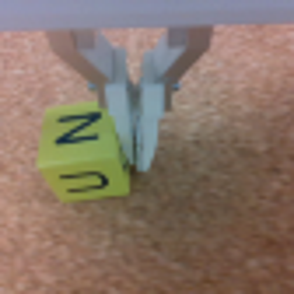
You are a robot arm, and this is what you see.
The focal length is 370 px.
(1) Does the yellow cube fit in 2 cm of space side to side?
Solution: No
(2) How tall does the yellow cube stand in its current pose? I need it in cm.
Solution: ~4.1 cm
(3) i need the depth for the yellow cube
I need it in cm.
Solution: ~14.8 cm
